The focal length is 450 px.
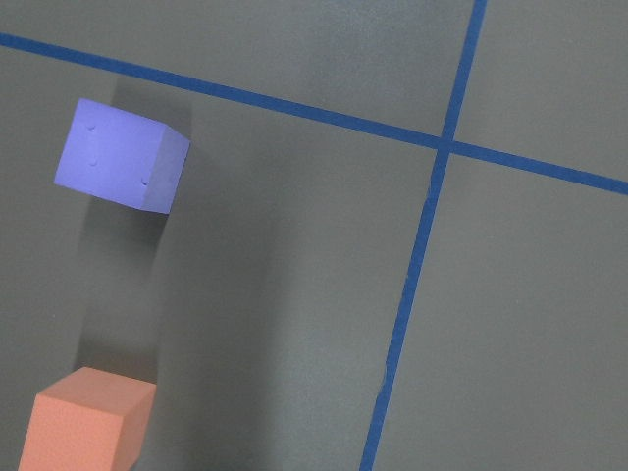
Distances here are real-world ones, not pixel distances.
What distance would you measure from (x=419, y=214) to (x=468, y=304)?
3.25 inches

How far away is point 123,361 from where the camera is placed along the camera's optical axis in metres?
0.363

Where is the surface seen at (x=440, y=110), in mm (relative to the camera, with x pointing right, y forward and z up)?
(101, 363, 99)

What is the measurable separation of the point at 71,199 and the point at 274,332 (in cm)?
19.5

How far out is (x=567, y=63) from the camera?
36.3 cm

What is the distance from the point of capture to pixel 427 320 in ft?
1.193

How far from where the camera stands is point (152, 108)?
0.363 metres

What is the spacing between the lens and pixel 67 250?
0.363 metres

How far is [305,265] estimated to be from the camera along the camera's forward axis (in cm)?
36.3

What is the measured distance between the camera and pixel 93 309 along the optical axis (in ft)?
1.191

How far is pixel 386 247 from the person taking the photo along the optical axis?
0.363 meters

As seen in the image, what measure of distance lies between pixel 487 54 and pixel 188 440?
1.286 ft

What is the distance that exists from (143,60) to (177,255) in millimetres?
159

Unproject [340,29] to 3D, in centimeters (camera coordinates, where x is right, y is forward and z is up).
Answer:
(2.1, 36.3, 16.4)

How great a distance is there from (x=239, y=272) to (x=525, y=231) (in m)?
0.232

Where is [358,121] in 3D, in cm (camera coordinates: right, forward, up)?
(3.6, 36.3, 9.0)

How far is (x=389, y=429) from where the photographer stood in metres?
0.364

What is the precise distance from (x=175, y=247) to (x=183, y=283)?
0.096 feet
